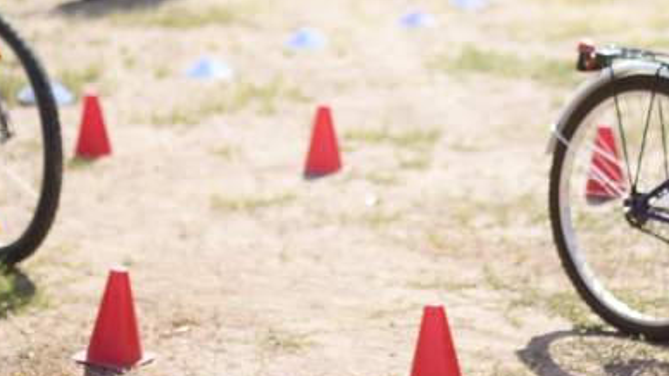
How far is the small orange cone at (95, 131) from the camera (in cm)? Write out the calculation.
Edge pixels: (92, 92), (91, 160)
Real span ≈ 28.2 cm
Apparent span = sqrt((92 - 91)^2 + (160 - 92)^2) = 68 px
Focal length ≈ 1950 px
Distance = focal length * real span / apparent span = 1950 * 28.2 / 68 = 808.7 cm
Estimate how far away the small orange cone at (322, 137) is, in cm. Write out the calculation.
Edge pixels: (327, 105), (317, 178)
Real span ≈ 29.8 cm
Apparent span = sqrt((327 - 317)^2 + (178 - 105)^2) = 74 px
Distance = focal length * real span / apparent span = 1950 * 29.8 / 74 = 785.3 cm
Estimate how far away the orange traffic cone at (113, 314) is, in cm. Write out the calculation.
Edge pixels: (128, 269), (95, 373)
Real span ≈ 30.7 cm
Apparent span = sqrt((128 - 95)^2 + (373 - 269)^2) = 109 px
Distance = focal length * real span / apparent span = 1950 * 30.7 / 109 = 549.2 cm
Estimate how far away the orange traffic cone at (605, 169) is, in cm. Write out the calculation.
Edge pixels: (608, 125), (597, 205)
Real span ≈ 24.5 cm
Apparent span = sqrt((608 - 597)^2 + (205 - 125)^2) = 81 px
Distance = focal length * real span / apparent span = 1950 * 24.5 / 81 = 589.8 cm
